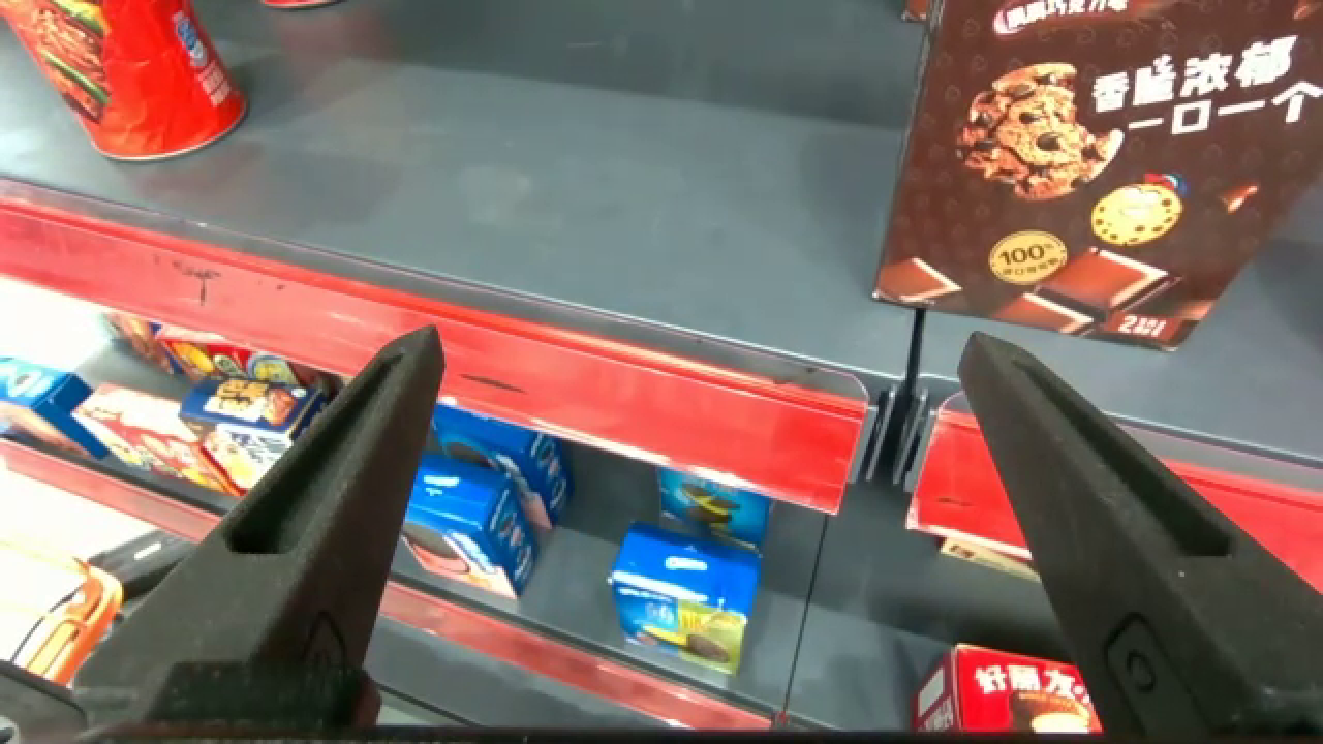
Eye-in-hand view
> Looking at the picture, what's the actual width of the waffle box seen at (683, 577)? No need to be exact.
I'd say 10 centimeters.
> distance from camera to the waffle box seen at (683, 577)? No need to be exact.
Estimated at 45 centimeters.
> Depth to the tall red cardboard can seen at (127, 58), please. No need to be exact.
Depth: 27 centimeters.
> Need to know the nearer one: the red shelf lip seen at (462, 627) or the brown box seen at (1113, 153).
The brown box sits closer.
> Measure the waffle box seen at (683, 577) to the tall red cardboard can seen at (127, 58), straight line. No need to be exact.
About 39 centimeters apart.
